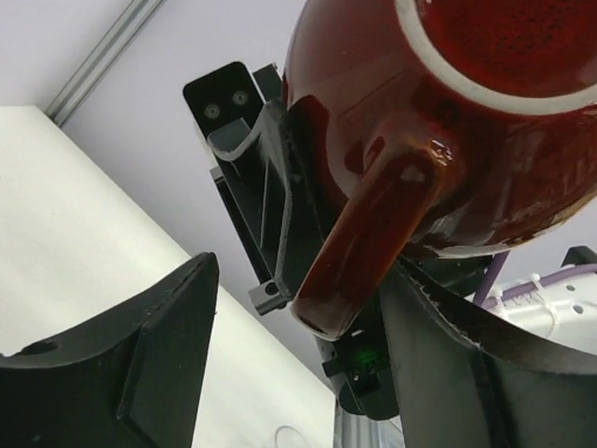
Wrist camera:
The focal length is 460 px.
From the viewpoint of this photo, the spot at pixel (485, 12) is 9.5 centimetres away.
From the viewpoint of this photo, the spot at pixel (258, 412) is 60.9 centimetres away.
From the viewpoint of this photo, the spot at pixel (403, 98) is 10.0 centimetres away.
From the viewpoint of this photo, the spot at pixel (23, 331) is 42.6 centimetres away.
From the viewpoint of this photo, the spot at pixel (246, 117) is 26.5 centimetres away.
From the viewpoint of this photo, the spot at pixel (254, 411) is 60.6 centimetres away.
